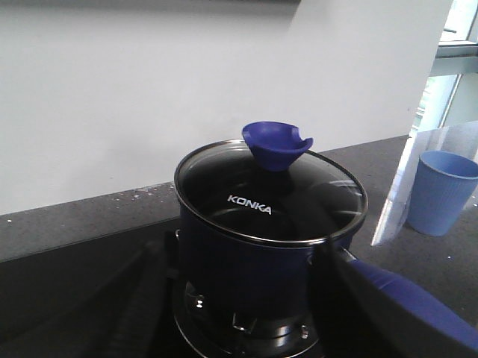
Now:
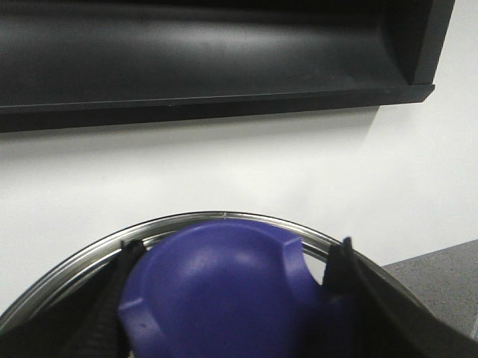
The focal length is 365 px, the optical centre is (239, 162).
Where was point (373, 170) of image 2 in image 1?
[295, 62]
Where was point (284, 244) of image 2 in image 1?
moved
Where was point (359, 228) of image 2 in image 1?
[283, 118]
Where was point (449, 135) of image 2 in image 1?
[364, 36]
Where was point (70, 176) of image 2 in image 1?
out of view
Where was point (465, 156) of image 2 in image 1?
[377, 58]
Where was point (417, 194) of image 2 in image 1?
[334, 90]
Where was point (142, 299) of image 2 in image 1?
moved
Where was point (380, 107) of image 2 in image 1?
[301, 0]
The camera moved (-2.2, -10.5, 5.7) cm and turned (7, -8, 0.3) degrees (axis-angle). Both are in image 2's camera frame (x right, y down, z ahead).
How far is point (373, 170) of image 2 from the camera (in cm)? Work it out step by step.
In image 1: (295, 62)
Lens distortion: small
Without the rotation = (295, 62) rotated by (-7, 8, -0.3) degrees = (346, 106)
Parallax in y = 106 − 170 = -64 px
Pixels from centre = 106 − 162 = -56 px
Depth = (focal length × move down − pixels from centre × move ahead) / parallax = (365 × (-10.5) − (-56) × 5.7) / (-64) = (-3832.5 − (-319.2)) / (-64) = -3513.3 / (-64) = 54.9 cm
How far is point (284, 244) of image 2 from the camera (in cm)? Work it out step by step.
In image 1: it moved, so can't triangulate
Estimated depth ≈ 9.9 cm
